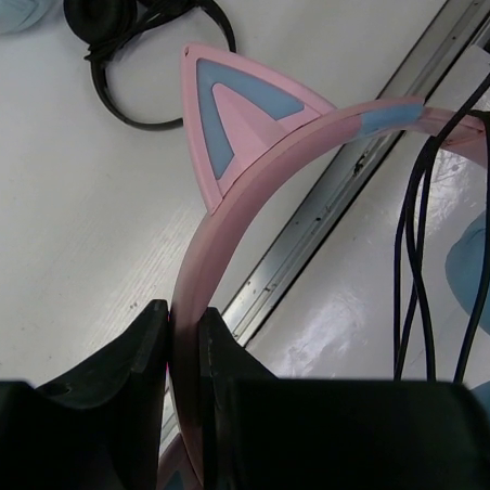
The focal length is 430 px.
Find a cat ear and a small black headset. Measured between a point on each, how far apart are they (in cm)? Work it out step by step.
Cat ear: at (242, 107), depth: about 13.0 cm
Small black headset: at (105, 24), depth: about 40.5 cm
Offset in the image plane: about 21.0 cm
Depth offset = 40.5 - 13.0 = 27.5 cm
Total distance = sqrt(offset in the image plane^2 + depth offset^2) = sqrt(21.0^2 + 27.5^2) = 34.6 cm
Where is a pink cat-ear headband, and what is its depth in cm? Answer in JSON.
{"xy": [257, 125], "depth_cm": 13.1}
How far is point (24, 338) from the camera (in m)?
0.483
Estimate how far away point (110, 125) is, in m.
0.457
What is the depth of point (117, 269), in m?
0.468
